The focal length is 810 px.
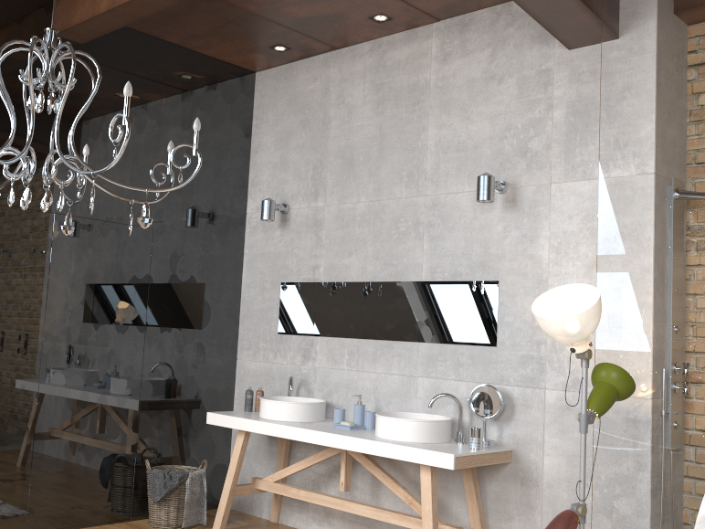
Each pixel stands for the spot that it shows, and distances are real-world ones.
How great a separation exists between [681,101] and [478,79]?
166 centimetres

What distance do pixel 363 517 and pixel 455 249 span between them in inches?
71.1

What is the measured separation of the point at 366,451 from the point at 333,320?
1.24m

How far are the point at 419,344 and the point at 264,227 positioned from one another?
67.8 inches

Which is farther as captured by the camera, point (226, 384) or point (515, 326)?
point (226, 384)

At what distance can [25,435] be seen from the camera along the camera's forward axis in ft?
16.2

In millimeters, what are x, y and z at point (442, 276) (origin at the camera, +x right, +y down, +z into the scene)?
(548, 72, 4965)

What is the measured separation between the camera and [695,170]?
3385 millimetres

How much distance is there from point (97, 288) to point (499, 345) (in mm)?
2623

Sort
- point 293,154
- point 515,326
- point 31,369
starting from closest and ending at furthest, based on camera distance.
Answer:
point 515,326 → point 31,369 → point 293,154

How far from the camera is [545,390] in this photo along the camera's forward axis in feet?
14.6

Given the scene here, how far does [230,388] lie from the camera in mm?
6129

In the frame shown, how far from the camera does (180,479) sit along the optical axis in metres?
5.27

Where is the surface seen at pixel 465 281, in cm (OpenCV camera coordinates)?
(67, 10, 484)

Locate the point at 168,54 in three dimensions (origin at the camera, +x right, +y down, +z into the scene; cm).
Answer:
(-132, -151, 576)

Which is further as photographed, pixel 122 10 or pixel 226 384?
pixel 226 384

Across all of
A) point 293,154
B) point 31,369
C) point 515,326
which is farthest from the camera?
point 293,154

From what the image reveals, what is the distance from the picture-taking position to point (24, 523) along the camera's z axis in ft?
16.1

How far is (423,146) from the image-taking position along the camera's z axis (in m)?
5.17

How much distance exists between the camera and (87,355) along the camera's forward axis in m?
5.24

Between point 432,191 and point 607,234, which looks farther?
point 432,191

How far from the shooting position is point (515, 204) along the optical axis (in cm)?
467

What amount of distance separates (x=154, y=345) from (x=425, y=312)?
195 centimetres
